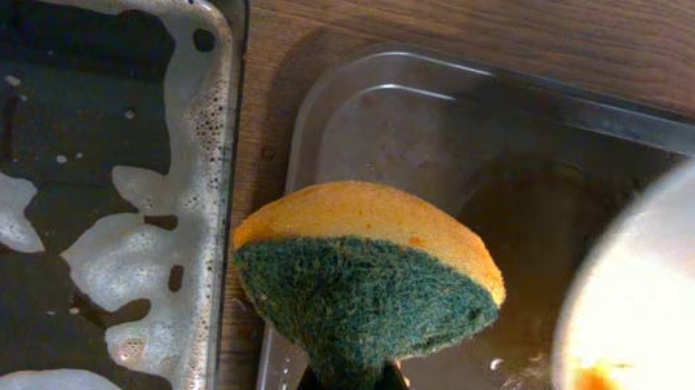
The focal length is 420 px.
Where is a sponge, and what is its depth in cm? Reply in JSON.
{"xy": [371, 277], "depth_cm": 7.2}
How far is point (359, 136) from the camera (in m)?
0.193
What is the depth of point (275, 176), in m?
0.188
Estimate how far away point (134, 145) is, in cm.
17.1
